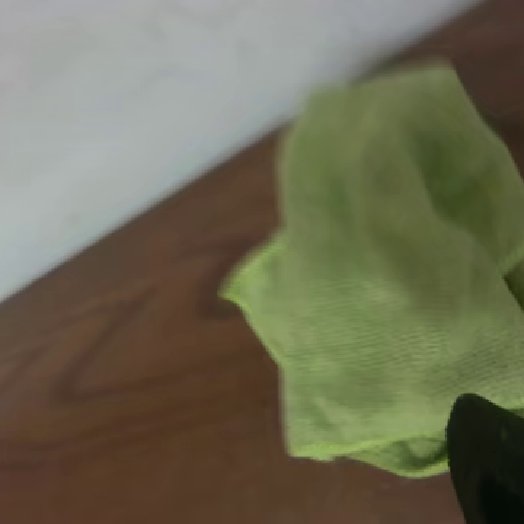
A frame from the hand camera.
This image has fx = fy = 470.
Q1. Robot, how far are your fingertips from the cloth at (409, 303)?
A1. 0.107 m

